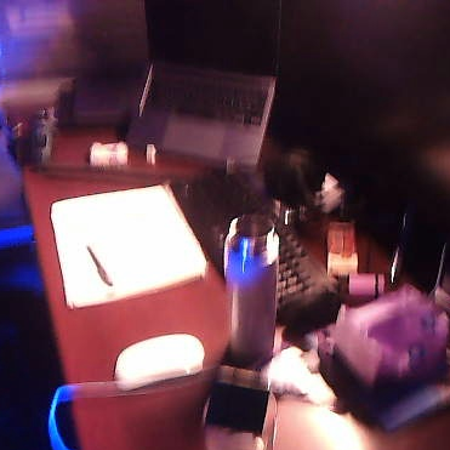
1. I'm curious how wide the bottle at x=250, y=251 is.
6.1cm.
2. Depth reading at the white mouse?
75.9cm.
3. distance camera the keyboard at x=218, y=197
106.7cm.
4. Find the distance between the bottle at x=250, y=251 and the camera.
66.6cm.
